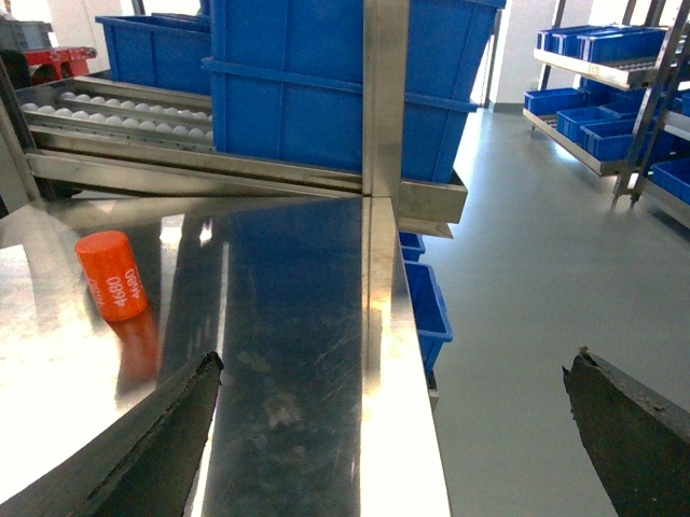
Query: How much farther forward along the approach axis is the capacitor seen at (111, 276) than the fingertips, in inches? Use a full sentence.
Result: The approach depth from the fingertips to the capacitor seen at (111, 276) is about 11 inches.
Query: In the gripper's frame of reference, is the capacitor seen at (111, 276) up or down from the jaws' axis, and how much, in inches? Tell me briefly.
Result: The gripper should go 6 inches down.
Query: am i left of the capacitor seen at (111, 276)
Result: no
